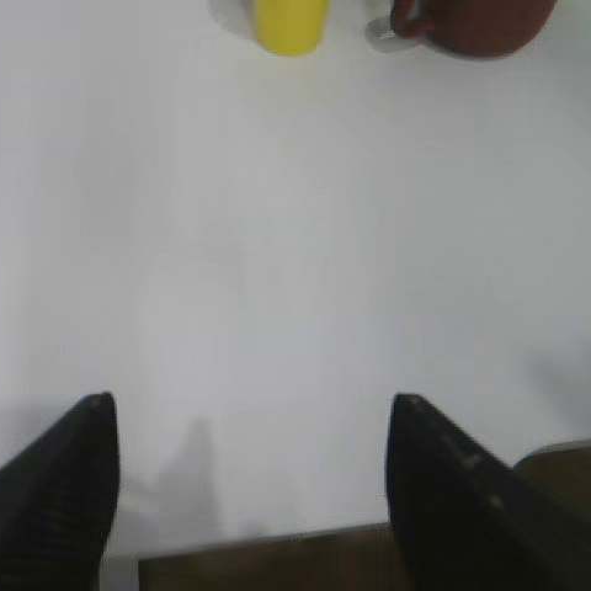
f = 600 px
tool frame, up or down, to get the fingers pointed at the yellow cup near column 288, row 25 Up
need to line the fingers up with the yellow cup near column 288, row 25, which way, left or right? Right
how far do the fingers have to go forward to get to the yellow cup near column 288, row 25 346 mm
